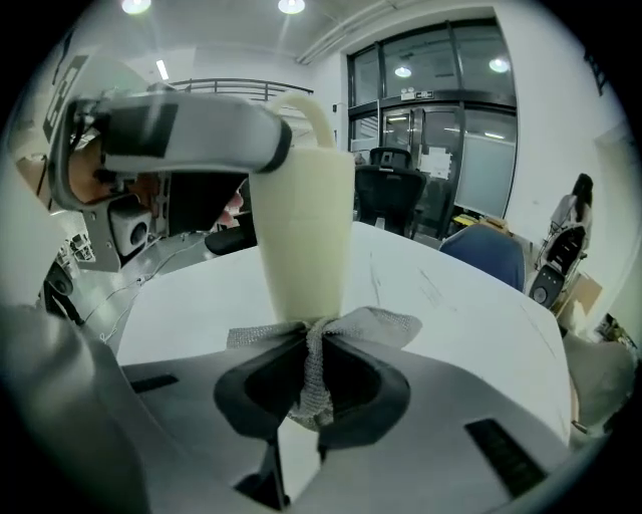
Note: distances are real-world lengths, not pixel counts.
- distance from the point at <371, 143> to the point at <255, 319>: 390.6 cm.
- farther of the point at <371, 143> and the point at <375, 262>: The point at <371, 143>.
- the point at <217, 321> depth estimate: 18.3 cm.
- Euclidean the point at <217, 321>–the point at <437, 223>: 326.3 cm.
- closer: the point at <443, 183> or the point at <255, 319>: The point at <255, 319>.
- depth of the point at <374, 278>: 27.4 cm.
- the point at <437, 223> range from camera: 230.9 cm.
